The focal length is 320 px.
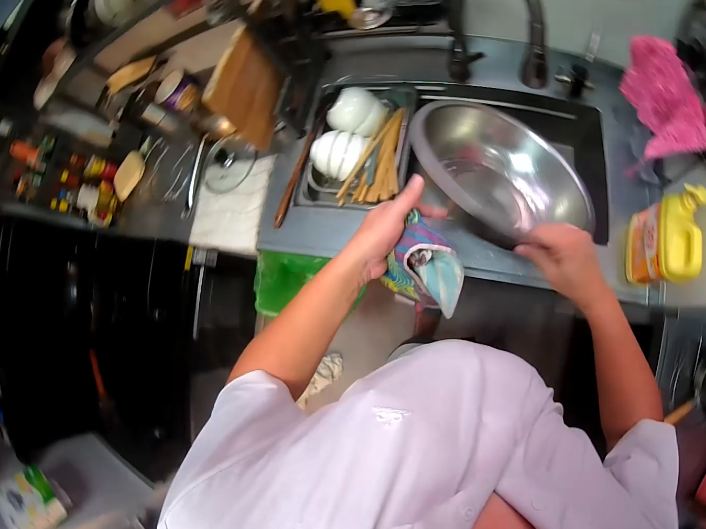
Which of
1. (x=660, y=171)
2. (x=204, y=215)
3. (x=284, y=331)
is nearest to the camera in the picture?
(x=284, y=331)

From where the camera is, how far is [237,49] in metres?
0.477

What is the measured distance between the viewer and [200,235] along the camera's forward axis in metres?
0.808

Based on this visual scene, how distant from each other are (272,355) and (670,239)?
61.9cm

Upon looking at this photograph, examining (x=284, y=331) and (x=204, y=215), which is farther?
(x=204, y=215)

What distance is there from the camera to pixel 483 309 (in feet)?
4.124

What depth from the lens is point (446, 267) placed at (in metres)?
0.401

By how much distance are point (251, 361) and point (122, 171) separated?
1017 millimetres

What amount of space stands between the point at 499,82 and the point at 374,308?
1.106m

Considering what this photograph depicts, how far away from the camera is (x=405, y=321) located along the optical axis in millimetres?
1435

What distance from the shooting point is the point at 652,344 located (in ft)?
1.522

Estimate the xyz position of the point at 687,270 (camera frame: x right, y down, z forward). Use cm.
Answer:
(52.7, -0.5, 30.1)

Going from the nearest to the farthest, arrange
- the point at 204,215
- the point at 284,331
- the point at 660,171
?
the point at 284,331
the point at 660,171
the point at 204,215

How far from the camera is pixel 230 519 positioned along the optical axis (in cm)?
14.6

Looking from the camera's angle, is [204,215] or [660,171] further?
[204,215]

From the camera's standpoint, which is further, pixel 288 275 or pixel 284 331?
pixel 288 275

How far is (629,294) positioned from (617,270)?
0.059 meters

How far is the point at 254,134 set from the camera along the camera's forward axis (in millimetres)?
641

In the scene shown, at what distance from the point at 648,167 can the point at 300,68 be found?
0.807m

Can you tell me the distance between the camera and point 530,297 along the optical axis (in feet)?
4.121

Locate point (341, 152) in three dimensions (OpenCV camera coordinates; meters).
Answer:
(-0.028, -0.244, 0.677)

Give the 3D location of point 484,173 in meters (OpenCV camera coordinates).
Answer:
(0.254, -0.183, 0.579)

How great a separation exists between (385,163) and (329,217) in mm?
171
